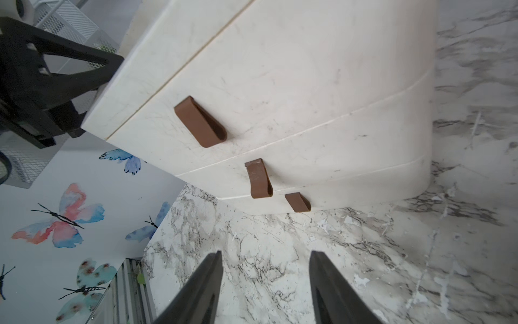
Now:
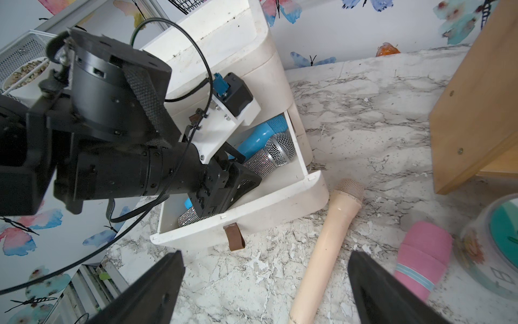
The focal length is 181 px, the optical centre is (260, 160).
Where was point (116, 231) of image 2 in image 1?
[156, 226]
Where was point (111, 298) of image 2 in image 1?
[140, 313]
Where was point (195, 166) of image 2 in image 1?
moved
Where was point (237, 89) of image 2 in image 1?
moved
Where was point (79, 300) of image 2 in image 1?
[118, 301]
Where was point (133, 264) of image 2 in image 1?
[161, 280]
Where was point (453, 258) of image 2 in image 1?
out of view
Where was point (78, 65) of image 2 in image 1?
moved
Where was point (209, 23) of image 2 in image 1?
out of view
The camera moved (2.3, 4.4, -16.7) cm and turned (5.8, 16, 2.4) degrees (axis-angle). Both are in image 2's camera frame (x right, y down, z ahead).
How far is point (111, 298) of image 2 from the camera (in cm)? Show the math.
Same point in image 1: (140, 313)
Lens distortion: small, but non-square pixels can throw off triangulation
Estimated depth ≈ 44.4 cm
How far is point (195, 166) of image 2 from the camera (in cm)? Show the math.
Same point in image 1: it moved, so can't triangulate
Estimated depth ≈ 18.6 cm
